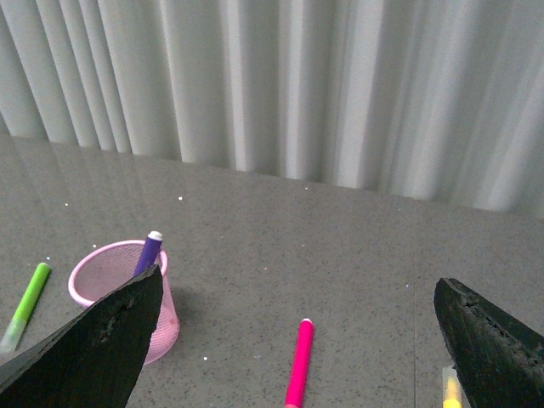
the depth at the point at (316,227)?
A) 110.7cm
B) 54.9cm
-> B) 54.9cm
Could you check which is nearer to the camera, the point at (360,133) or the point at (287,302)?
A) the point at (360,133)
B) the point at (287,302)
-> B) the point at (287,302)
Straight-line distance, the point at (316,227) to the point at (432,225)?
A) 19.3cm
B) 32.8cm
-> A) 19.3cm
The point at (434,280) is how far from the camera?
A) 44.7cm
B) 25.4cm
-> A) 44.7cm
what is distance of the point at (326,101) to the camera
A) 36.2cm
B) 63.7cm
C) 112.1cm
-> B) 63.7cm
